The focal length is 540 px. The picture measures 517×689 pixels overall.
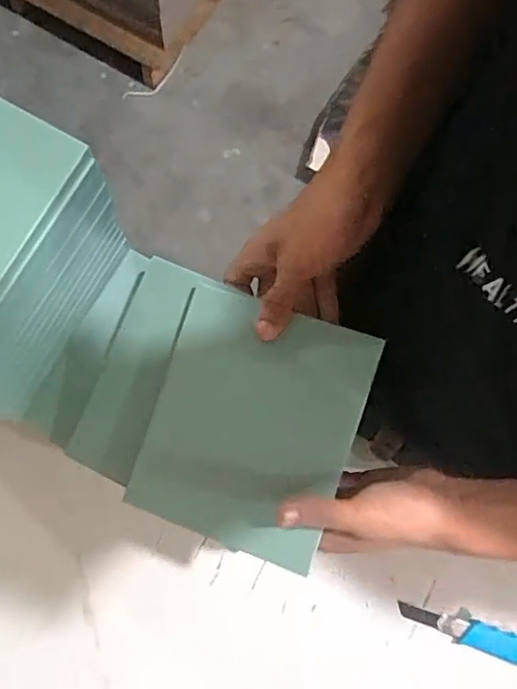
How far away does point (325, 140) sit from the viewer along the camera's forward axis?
1.542m

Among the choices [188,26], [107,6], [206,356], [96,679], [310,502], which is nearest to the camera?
[310,502]

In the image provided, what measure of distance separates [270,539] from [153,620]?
13.06 inches

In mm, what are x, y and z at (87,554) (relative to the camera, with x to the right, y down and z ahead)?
(-207, 252, 630)

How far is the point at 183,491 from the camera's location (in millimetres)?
420

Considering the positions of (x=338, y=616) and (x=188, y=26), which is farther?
(x=188, y=26)

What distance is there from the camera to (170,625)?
652 mm

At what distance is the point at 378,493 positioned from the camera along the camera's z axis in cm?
40.5

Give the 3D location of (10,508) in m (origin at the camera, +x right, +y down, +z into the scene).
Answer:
(-0.301, 0.199, 0.626)

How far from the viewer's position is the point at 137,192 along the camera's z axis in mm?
1551

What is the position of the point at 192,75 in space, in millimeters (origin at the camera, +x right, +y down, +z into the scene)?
(-216, -845, 1707)

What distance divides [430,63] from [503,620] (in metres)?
0.609

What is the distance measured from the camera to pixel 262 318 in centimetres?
42.5

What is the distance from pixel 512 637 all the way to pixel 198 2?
1.780 meters

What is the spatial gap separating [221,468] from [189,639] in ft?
1.163

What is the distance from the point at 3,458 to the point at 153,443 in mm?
319

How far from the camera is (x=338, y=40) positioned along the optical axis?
5.948 feet

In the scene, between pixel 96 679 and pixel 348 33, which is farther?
pixel 348 33

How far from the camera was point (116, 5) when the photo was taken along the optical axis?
148.5cm

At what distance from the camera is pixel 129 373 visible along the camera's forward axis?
0.466 metres

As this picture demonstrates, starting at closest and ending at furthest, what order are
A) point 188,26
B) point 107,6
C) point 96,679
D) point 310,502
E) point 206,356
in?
1. point 310,502
2. point 206,356
3. point 96,679
4. point 107,6
5. point 188,26

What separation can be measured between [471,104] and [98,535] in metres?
0.577

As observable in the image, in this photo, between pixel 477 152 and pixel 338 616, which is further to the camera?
pixel 338 616
